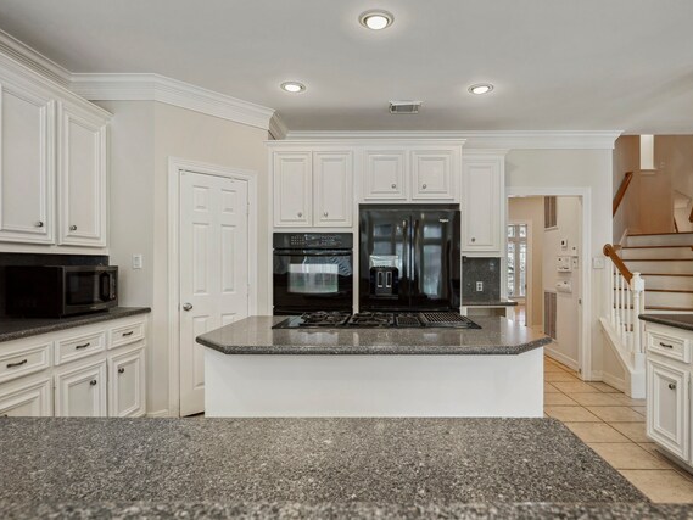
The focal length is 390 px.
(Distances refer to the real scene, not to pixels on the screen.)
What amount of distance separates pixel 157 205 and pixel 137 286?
66 centimetres

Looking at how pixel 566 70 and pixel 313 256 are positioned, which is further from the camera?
pixel 313 256

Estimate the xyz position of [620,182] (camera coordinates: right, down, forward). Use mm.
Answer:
(4404, -1252, 6144)

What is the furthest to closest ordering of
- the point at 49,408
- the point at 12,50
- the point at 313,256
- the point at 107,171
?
the point at 313,256
the point at 107,171
the point at 12,50
the point at 49,408

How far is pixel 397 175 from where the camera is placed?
12.1 ft

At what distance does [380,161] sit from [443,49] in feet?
4.14

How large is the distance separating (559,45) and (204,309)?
3.26m

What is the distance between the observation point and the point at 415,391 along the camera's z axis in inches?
71.4

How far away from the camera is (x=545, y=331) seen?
18.7 ft

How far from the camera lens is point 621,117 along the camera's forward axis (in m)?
3.71

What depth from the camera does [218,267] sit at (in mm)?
3430

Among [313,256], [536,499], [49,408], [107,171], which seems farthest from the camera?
[313,256]

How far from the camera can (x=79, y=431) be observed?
0.81 meters

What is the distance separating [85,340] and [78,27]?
6.21 feet

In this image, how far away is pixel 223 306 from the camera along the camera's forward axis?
346cm

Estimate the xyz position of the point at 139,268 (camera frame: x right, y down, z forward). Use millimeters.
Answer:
(-1611, 66, 3113)

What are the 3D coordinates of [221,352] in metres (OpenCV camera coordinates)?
(-0.58, 0.43, 1.83)

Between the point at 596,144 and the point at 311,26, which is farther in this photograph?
the point at 596,144

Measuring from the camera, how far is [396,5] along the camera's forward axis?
7.01 ft

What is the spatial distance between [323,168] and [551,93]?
2.06 m

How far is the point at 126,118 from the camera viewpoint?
312cm

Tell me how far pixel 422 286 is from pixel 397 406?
6.01 ft
